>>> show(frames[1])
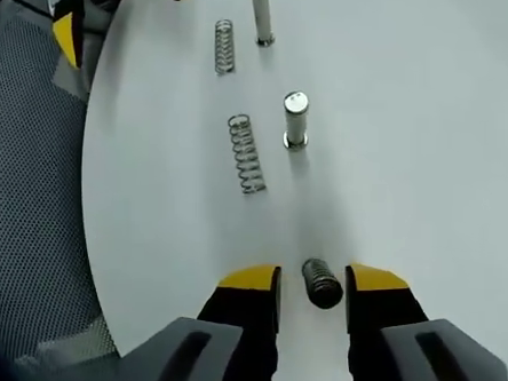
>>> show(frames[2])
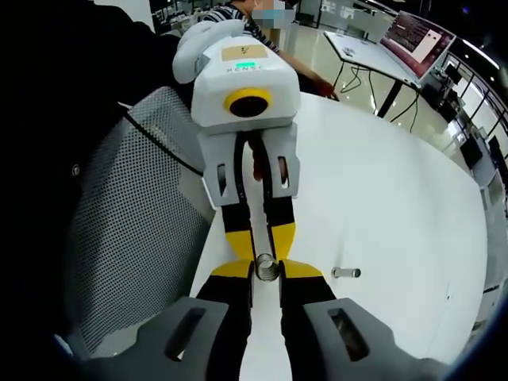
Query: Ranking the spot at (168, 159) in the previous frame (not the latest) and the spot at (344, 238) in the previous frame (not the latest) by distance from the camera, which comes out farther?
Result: The spot at (168, 159) in the previous frame (not the latest)
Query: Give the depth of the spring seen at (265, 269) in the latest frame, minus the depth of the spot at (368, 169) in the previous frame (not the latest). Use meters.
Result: -0.039 meters
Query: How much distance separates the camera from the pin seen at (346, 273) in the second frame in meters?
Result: About 0.168 meters
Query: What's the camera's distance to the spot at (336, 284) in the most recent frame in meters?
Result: About 0.196 meters
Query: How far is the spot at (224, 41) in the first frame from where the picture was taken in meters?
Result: About 0.186 meters
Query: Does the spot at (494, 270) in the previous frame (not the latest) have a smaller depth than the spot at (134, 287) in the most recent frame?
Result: Yes
